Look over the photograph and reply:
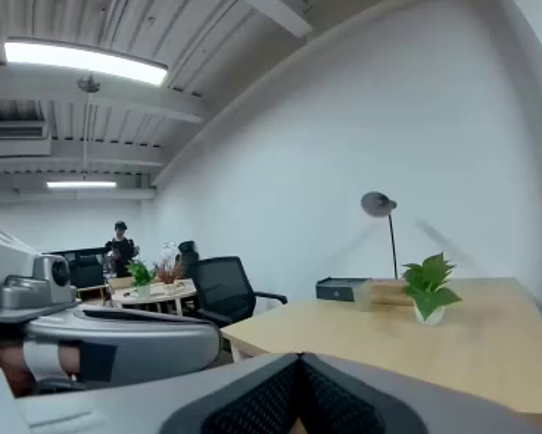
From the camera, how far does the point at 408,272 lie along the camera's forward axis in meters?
0.59

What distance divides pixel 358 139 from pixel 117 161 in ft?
12.16

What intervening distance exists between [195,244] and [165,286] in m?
1.67

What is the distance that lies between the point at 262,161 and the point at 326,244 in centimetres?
99.2

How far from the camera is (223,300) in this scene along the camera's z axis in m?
1.50

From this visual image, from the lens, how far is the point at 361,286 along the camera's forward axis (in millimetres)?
776

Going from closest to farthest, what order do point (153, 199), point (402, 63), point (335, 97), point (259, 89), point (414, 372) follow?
point (414, 372)
point (402, 63)
point (335, 97)
point (259, 89)
point (153, 199)

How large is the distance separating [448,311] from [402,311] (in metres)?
0.16

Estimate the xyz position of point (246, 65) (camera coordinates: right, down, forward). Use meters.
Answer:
(-0.272, -1.521, 2.070)

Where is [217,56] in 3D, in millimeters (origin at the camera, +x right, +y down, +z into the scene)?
(-568, -1617, 2040)

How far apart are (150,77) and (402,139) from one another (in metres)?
1.77

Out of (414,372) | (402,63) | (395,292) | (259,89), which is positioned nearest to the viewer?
(414,372)

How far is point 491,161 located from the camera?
0.80 metres

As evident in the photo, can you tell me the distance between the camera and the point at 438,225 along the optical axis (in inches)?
39.26

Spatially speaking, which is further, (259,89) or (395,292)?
(259,89)

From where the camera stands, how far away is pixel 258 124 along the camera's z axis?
6.869ft

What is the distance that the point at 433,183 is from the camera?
3.354 feet

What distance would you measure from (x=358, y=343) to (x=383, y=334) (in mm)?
86

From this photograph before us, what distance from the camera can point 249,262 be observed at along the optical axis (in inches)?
86.49

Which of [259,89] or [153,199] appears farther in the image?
[153,199]

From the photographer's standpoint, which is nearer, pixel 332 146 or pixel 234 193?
pixel 332 146

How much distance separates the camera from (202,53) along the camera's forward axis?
197.2 cm

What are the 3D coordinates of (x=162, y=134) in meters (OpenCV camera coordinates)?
(-1.743, -1.342, 3.430)
